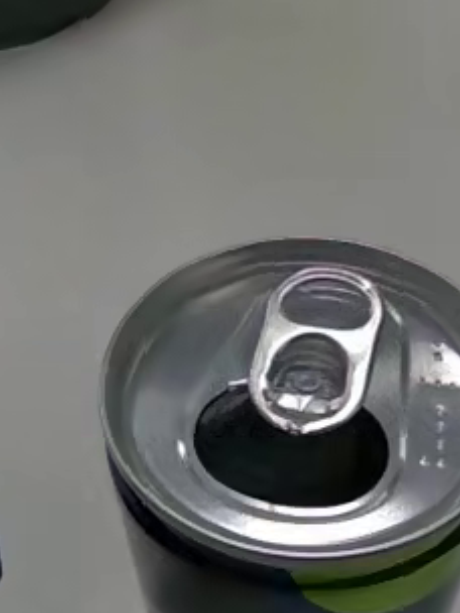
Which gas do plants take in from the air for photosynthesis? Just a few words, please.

Carbon dioxide.

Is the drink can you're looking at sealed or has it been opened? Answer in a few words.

It has been opened.

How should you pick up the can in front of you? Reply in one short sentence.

Grip it gently around the sides and keep it level so it isn't crushed or tipped.

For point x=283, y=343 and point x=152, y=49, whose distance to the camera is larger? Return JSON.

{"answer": "point x=152, y=49"}

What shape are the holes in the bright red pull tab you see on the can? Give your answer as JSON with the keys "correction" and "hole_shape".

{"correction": "The pull tab is silver, not bright red.", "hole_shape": "rounded"}

